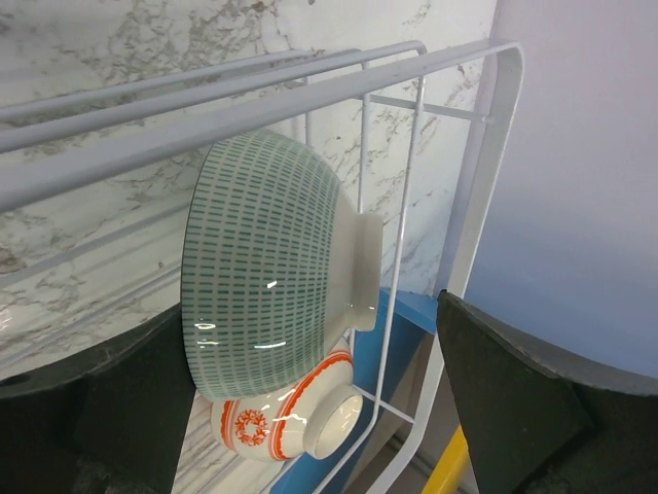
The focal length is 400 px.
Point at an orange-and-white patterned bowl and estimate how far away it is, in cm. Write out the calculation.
Pixel: (309, 416)
Edges: (230, 449), (353, 388)
Apparent size = √((353 − 230)² + (449 − 388)²) = 137 px
Physical size ≈ 8.5 cm
Distance = focal length × physical size ÷ apparent size = 400 × 8.5 ÷ 137 = 24.8 cm
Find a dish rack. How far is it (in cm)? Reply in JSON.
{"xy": [48, 177], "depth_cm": 5.4}
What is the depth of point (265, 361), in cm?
11.8
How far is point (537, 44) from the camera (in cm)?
35.2
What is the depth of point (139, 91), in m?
0.17
